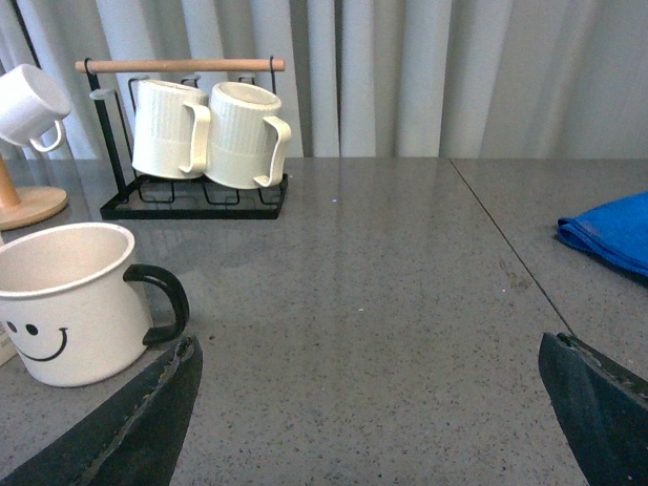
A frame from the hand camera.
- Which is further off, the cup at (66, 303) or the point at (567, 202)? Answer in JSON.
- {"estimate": "point at (567, 202)"}
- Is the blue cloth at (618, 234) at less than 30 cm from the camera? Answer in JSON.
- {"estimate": false}
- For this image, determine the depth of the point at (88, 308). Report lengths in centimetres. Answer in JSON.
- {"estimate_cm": 26.1}
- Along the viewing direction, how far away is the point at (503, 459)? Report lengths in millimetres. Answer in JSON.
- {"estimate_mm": 240}
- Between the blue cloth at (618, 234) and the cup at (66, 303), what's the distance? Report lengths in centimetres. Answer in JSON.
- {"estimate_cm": 49.1}
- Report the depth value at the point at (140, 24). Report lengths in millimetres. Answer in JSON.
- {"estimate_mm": 641}
